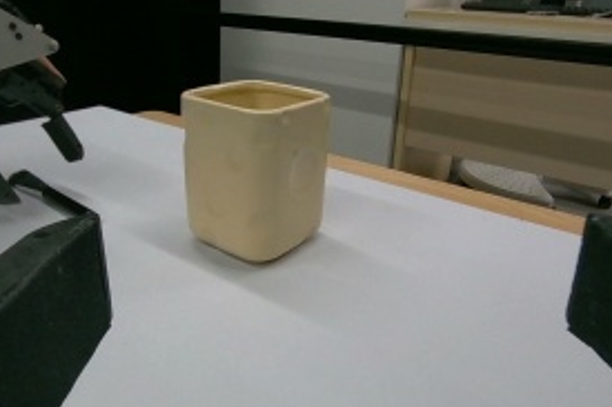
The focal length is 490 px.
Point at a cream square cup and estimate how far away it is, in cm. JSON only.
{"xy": [254, 118], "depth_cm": 28.5}
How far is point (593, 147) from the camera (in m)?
1.28
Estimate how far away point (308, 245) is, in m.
0.36
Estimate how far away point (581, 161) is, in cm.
130.6
